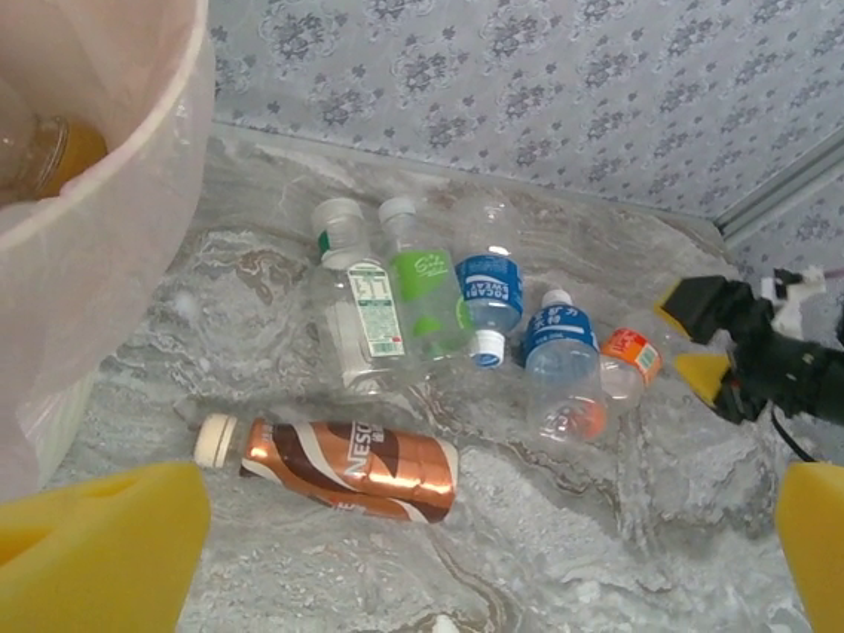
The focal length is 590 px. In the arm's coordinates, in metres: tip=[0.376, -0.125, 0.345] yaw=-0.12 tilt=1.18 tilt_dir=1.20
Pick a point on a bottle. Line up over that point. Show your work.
Bottle: at (52, 158)
Where the gripper would land: below the picture
Offset right in the picture ~ -0.128 m
Offset up in the picture ~ 0.162 m
Picture right, in the arm's axes = (cos(yaw), sin(yaw)) = (cos(-0.12), sin(-0.12)) = (0.993, -0.120)
Picture up, in the arm's axes = (-sin(yaw), cos(yaw)) = (0.120, 0.993)
Move = offset right * picture right + offset up * picture up = -0.128 * (0.993, -0.120) + 0.162 * (0.120, 0.993) = (-0.108, 0.176) m
Goal = tip + move = (0.376, -0.125) + (-0.108, 0.176) = (0.268, 0.051) m
Length of the move = sqrt((-0.108)**2 + 0.176**2) = 0.206 m
Lined up to begin with (within 0.02 m)? 0.206 >= 0.02, so no
